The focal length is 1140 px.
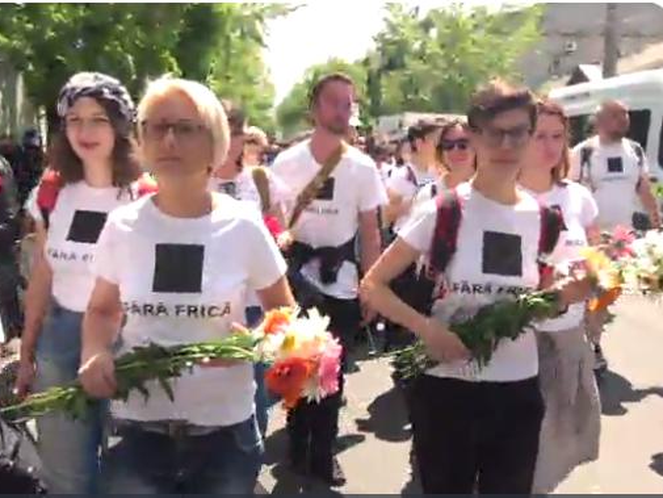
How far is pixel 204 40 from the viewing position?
20.3 meters

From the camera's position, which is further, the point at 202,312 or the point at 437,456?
the point at 437,456

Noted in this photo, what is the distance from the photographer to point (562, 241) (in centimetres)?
377

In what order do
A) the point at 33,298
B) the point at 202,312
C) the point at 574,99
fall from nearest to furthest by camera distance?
the point at 202,312
the point at 33,298
the point at 574,99

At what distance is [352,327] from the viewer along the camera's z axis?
6.07 m

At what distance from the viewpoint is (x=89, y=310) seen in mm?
3154

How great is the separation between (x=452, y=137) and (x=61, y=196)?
3232 mm

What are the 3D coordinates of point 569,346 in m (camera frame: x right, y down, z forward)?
(0.93, 0.38, 4.46)

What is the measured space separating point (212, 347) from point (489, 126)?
1231mm

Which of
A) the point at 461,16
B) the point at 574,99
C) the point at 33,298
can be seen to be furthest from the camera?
the point at 461,16

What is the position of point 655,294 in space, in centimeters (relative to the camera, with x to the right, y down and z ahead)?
(104, 15, 367)

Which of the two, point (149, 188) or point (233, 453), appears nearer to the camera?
point (233, 453)

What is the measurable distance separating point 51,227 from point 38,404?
118cm

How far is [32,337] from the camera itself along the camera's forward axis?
440 cm

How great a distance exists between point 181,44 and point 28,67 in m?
4.04

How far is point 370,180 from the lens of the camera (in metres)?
5.95

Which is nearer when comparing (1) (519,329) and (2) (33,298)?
(1) (519,329)

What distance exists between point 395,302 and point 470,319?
0.24 m

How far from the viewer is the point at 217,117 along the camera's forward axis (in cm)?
309

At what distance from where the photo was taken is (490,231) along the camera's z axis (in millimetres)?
3598

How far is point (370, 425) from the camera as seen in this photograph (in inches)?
276

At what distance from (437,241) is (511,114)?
18.2 inches

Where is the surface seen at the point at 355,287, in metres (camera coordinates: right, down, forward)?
(0.12, 0.20, 6.01)
